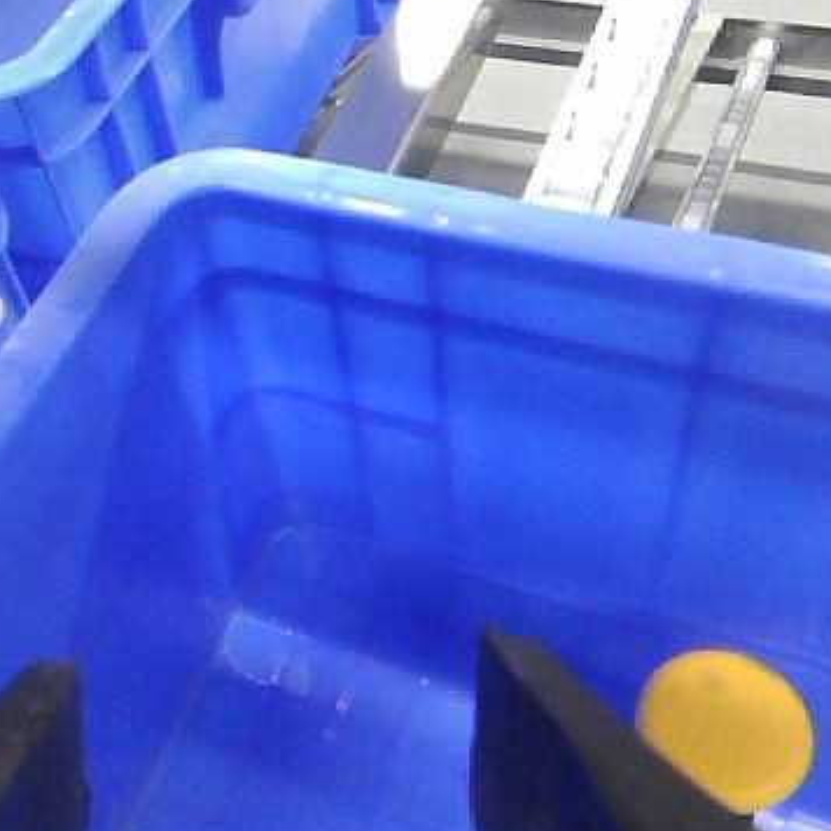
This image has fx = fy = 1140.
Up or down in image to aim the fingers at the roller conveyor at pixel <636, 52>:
up
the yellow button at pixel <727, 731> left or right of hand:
right
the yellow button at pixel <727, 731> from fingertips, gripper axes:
0.104 m to the right, then 0.085 m down, then 0.118 m forward
